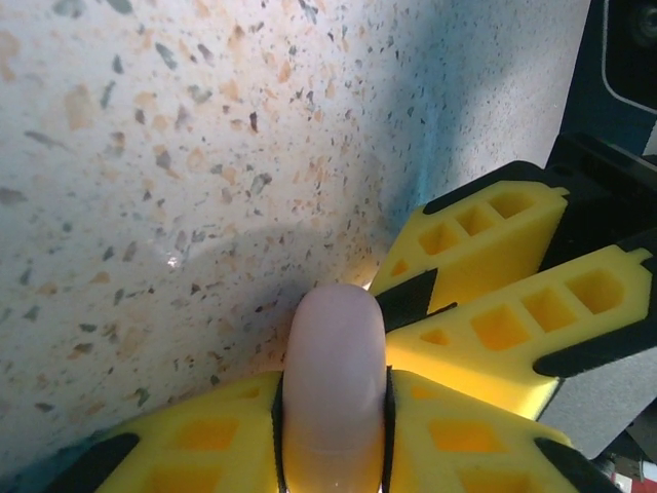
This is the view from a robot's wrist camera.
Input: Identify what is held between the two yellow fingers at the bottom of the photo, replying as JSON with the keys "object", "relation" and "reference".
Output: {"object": "smooth pale pink rounded object", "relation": "between", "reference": "two yellow gripper fingers"}
Input: what is distance of the spot at pixel (453, 411) to the camera
Output: 0.070 m.
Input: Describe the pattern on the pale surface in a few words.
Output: Scattered tan and grey speckles
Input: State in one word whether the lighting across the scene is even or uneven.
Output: Uneven
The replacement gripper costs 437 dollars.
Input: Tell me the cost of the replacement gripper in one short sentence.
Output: The replacement gripper costs 437 dollars.
